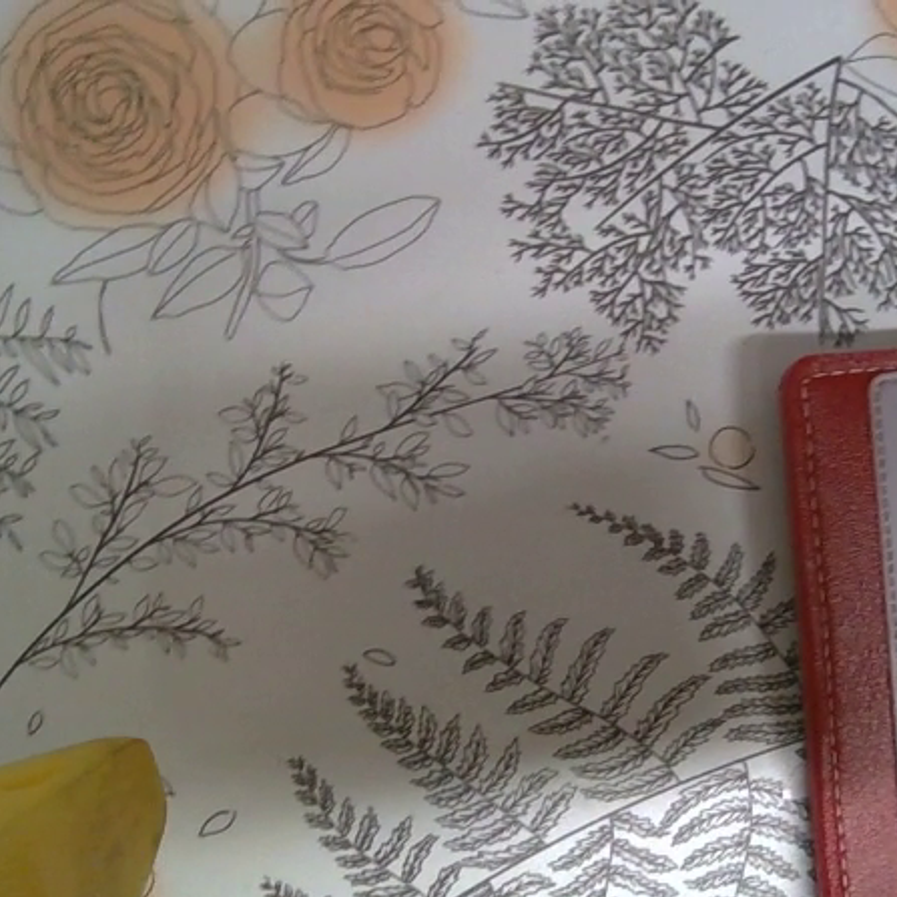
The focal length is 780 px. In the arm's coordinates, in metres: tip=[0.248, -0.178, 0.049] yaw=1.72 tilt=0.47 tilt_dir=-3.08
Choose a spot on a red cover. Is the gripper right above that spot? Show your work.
Red cover: at (861, 873)
Going straight down, the gripper lands at: (535, 693)
Error right in the image ≈ 0.053 m
Error up in the image ≈ -0.030 m
Image right, in the arm's axes = (cos(yaw), sin(yaw)) = (cos(1.72), sin(1.72)) = (-0.149, 0.989)
Image up, in the arm's axes = (-sin(yaw), cos(yaw)) = (-0.989, -0.149)
Move = error right × image right + error up × image up = 0.053 × (-0.149, 0.989) + (-0.030) × (-0.989, -0.149) = (0.022, 0.057) m
New position = tip + move = (0.248, -0.178) + (0.022, 0.057) = (0.270, -0.121) m
Length of the move = √(0.022² + 0.057²) = 0.061 m
Lined up (within 0.02 m)? 0.061 ≥ 0.02, so no
